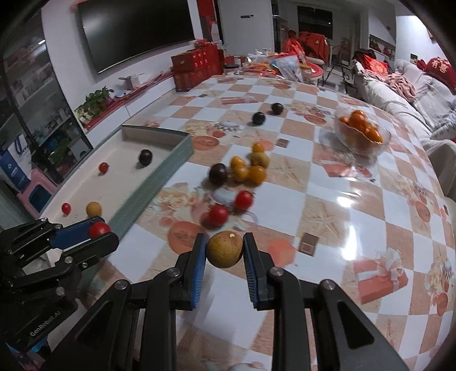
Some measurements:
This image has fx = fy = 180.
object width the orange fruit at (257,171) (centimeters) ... 2
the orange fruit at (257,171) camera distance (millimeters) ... 217
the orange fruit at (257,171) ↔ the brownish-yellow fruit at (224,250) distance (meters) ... 0.14
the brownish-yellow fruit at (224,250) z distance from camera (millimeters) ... 103
